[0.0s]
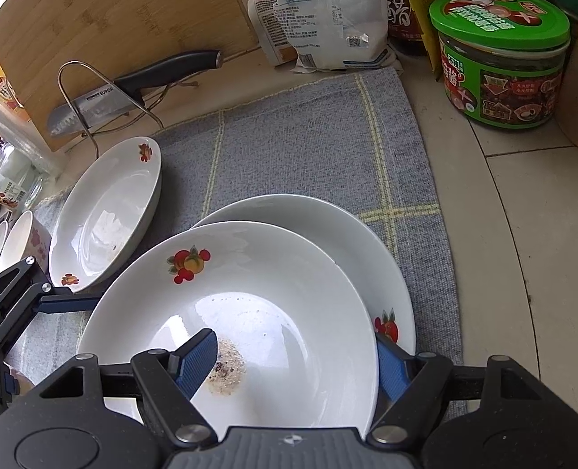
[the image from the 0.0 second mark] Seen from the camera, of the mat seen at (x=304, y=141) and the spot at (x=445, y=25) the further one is the mat seen at (x=304, y=141).
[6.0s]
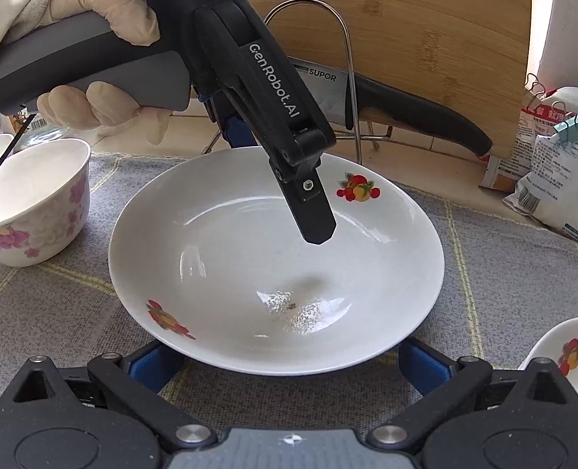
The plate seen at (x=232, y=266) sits 19.1 cm from the camera.
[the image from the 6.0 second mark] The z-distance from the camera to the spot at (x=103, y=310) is 16.2 cm.
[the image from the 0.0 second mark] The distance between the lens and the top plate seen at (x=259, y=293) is 17.2 cm.
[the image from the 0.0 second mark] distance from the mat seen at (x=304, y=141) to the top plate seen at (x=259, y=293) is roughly 14.7 cm
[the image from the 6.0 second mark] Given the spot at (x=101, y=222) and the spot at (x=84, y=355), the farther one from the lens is the spot at (x=101, y=222).
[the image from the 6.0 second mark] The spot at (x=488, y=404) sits 7.2 cm from the camera.
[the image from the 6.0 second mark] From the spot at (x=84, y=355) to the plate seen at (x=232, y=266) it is 9.8 cm.
